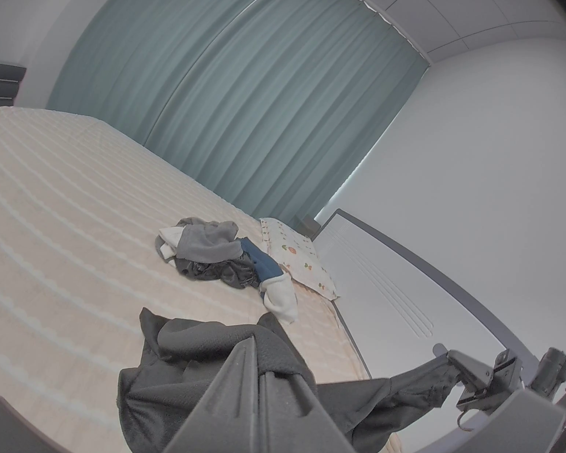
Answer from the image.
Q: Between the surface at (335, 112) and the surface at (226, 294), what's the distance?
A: 1736 millimetres
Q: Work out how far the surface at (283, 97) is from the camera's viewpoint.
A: 1465 millimetres
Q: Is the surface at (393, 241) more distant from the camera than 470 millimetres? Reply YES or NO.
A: YES
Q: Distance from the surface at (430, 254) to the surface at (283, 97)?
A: 1543 millimetres
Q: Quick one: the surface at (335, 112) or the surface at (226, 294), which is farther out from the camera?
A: the surface at (335, 112)
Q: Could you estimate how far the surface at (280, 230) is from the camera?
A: 1199 millimetres
